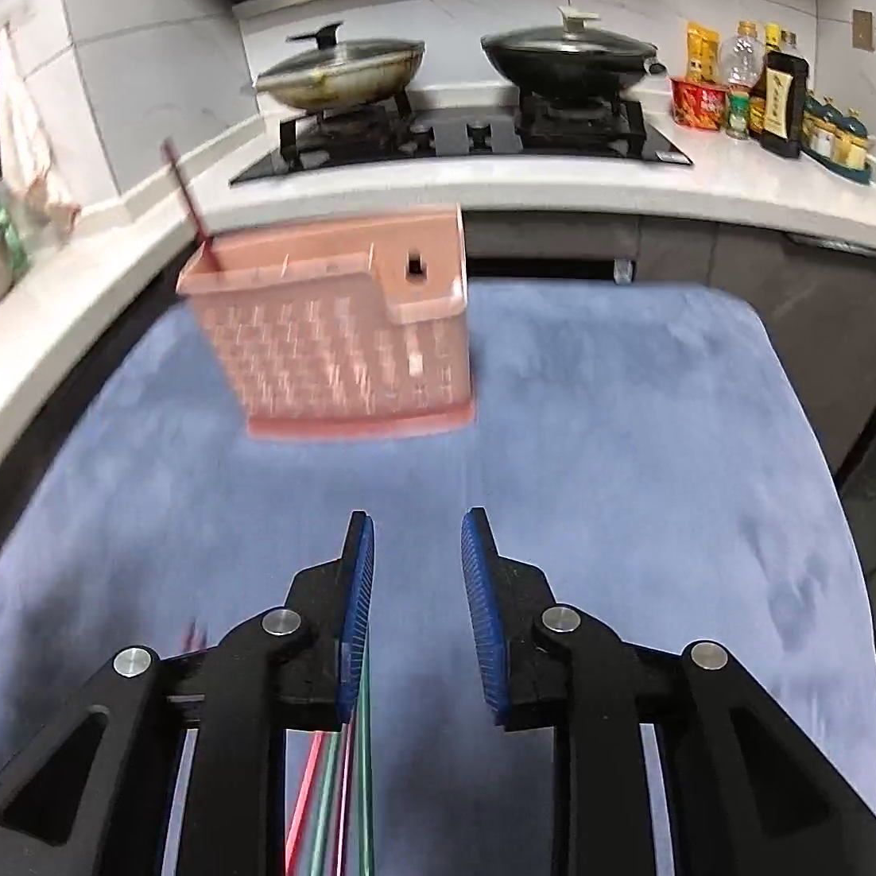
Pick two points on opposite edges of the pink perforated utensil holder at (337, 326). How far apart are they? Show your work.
Real size ≈ 16.1 cm
Opposite edges: (316, 221), (334, 436)
Size in the image = √((334 - 316)² + (436 - 221)²) = 216 px
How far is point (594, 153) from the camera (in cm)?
64.0
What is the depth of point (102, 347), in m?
0.542
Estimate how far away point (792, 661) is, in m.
0.198
